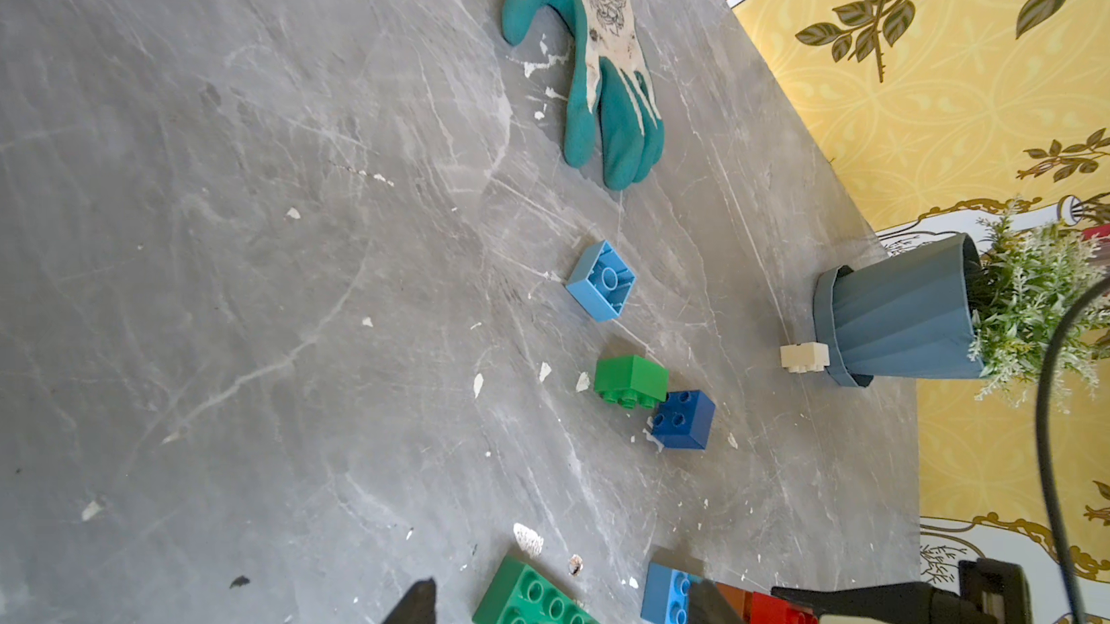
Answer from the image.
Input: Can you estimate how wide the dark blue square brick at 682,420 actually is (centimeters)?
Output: 3.6 centimeters, roughly.
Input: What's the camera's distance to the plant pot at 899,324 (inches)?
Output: Depth: 17.4 inches.
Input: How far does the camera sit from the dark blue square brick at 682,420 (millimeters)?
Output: I'd say 290 millimeters.
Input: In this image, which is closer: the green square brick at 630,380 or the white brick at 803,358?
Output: the green square brick
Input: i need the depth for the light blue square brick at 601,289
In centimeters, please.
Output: Its depth is about 26.7 centimeters.
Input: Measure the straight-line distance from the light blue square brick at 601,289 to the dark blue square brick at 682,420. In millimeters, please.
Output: ~96 millimeters
